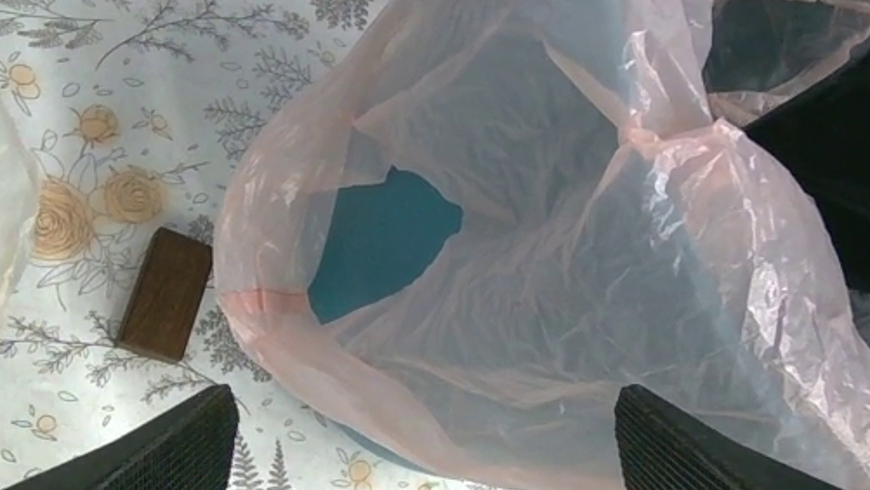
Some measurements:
(1) Counting pixel columns from the left edge, does the wooden block seen at [167, 294] come before the middle column?
Solution: yes
(2) If the image were mistakenly rotated 180 degrees, which side of centre would the wooden block seen at [167, 294] land on, right or left?
Solution: right
